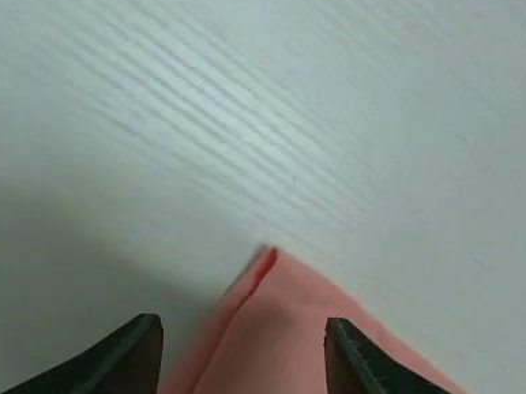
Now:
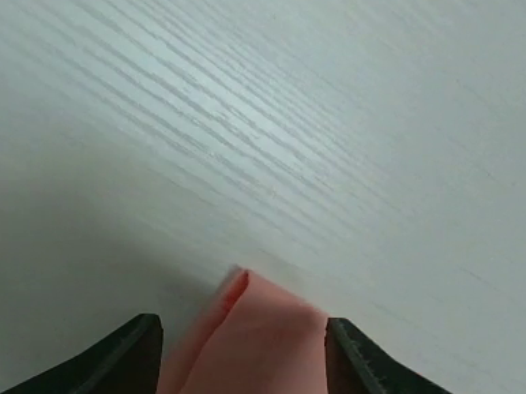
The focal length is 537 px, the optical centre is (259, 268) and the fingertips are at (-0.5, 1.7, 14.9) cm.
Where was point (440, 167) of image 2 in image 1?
[445, 159]
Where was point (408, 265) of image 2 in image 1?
[417, 249]
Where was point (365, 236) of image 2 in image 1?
[377, 221]
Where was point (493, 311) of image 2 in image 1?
[493, 295]
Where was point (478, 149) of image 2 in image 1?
[479, 144]
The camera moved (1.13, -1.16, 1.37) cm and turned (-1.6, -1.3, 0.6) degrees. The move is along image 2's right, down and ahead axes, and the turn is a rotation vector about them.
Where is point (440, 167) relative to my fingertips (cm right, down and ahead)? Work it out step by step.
Match in image 1: (445, 159)
Lens distortion: small
Corrected for the turn = (445, 159) rotated by (1.6, 1.3, -0.6) degrees = (459, 140)
Parallax in y = 140 - 167 = -27 px
Pixels from centre = 140 - 268 = -128 px
Depth = (focal length · move down - pixels from centre · move ahead) / parallax = (537 · (-1.16) - (-128) · 1.37) / (-27) = (-622.92 - (-175.36)) / (-27) = -447.56 / (-27) = 16.6 cm
Right of the camera = (x - centre x) · depth / focal length = (440 - 259) · 16.6 / 537 = 5.6 cm
Down from the camera = (y - centre y) · depth / focal length = (167 - 268) · 16.6 / 537 = -3.1 cm
From the fingertips = (right, down, depth) - fingertips = (5.6, -3.1, 16.6) - (-0.5, 1.7, 14.9) = (6.1, -4.8, 1.7) cm
Would the fingertips close on that exact spot? no
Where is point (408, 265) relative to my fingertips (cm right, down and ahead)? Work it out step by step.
Match in image 1: (417, 249)
Lens distortion: small
Corrected for the turn = (417, 249) rotated by (1.6, 1.3, -0.6) degrees = (430, 232)
Parallax in y = 232 - 265 = -33 px
Pixels from centre = 232 - 268 = -36 px
Depth = (focal length · move down - pixels from centre · move ahead) / parallax = (537 · (-1.16) - (-36) · 1.37) / (-33) = (-622.92 - (-49.32)) / (-33) = -573.6 / (-33) = 17.4 cm
Right of the camera = (x - centre x) · depth / focal length = (408 - 259) · 17.4 / 537 = 4.8 cm
Down from the camera = (y - centre y) · depth / focal length = (265 - 268) · 17.4 / 537 = -0.1 cm
From the fingertips = (right, down, depth) - fingertips = (4.8, -0.1, 17.4) - (-0.5, 1.7, 14.9) = (5.3, -1.8, 2.5) cm
Would the fingertips close on that exact spot? no
